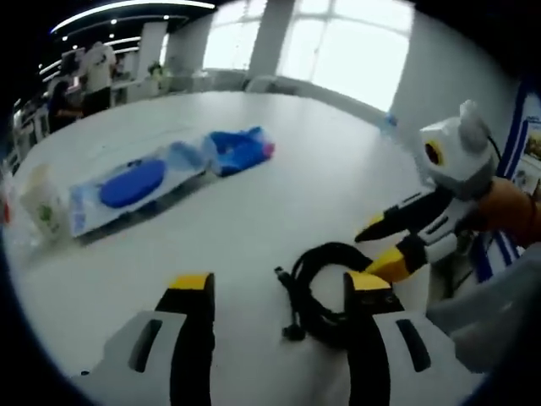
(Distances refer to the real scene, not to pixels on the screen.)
The direct distance between pixel x=411, y=162 and pixel x=357, y=78 works out to 160.7 cm.
Looking through the camera, pixel x=411, y=162 is about 68.4 cm away.
Ranking pixel x=262, y=131 and pixel x=232, y=108 by depth, the farther comes out as pixel x=232, y=108.
In the real scene, pixel x=287, y=167 and pixel x=232, y=108 are separated by 42.9 cm, point to point.
In this photo, of pixel x=309, y=60 and pixel x=287, y=167, the one closer to the camera is pixel x=287, y=167.
Out of pixel x=281, y=62 and pixel x=357, y=78, closest to the camera is pixel x=357, y=78.
Going straight from pixel x=262, y=131 to pixel x=309, y=60 covers 237.7 cm.
